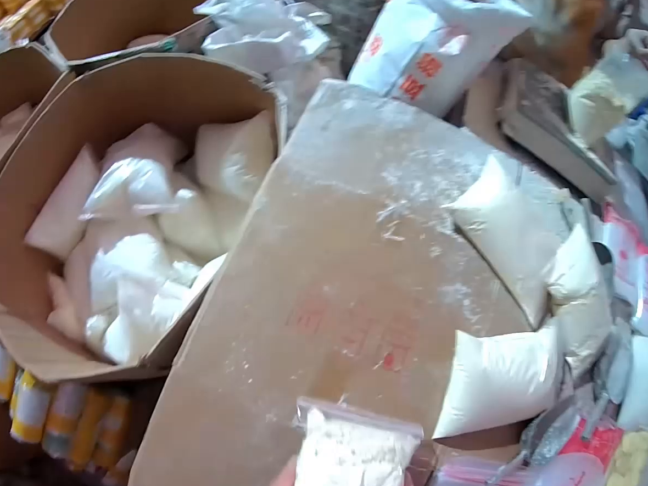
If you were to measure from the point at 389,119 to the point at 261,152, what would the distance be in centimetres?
32.8

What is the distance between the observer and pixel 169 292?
0.76 metres

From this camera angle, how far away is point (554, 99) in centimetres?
64.1

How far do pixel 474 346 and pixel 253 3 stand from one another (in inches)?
38.76

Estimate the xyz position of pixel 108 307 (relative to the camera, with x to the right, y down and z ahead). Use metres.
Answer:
(-0.591, 0.169, 0.783)

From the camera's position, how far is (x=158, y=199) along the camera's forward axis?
77.7 cm

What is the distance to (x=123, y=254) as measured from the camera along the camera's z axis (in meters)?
0.78

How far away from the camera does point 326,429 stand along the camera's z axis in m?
0.39

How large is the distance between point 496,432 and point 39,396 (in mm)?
976

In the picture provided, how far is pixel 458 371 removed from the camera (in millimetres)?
464

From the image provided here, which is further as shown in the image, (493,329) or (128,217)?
(128,217)

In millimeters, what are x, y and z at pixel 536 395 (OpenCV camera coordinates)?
(371, 245, 450)

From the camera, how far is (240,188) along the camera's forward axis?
0.90 meters

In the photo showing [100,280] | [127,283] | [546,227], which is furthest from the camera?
[100,280]

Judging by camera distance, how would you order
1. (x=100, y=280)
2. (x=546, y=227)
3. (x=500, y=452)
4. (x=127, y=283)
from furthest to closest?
(x=100, y=280)
(x=127, y=283)
(x=546, y=227)
(x=500, y=452)

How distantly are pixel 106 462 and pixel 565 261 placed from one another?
4.268 ft

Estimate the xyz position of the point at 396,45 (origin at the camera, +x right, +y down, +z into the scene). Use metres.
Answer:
(0.176, -0.460, 0.680)

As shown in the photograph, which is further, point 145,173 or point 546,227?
point 145,173

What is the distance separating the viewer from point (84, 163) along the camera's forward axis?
0.74 m

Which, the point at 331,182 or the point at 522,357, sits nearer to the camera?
the point at 522,357

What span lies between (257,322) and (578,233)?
25.81 inches

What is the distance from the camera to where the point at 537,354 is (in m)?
0.48

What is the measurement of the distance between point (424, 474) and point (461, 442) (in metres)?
0.09
